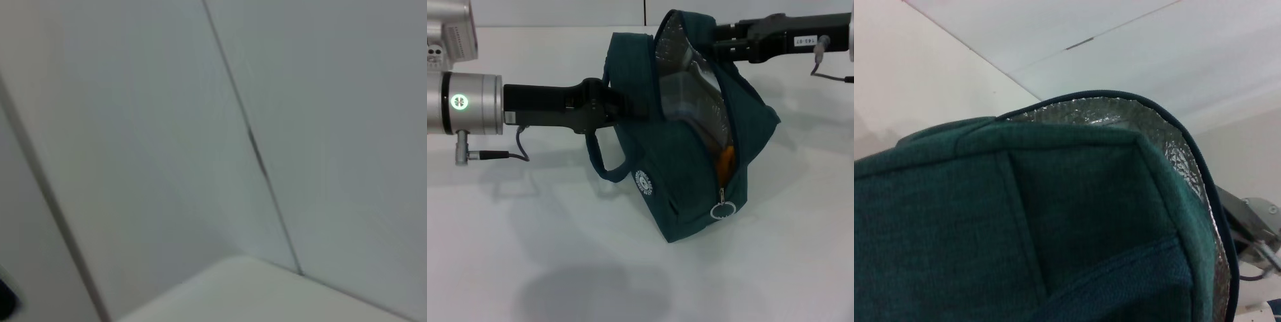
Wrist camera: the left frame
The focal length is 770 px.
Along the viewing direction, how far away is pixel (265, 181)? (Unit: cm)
64.8 cm
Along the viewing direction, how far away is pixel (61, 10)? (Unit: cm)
83.4 cm
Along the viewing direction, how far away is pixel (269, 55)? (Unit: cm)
55.6 cm
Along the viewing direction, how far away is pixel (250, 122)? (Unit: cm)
62.2 cm
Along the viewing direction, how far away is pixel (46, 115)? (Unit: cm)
109.5 cm
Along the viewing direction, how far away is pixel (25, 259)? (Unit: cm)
135.3 cm
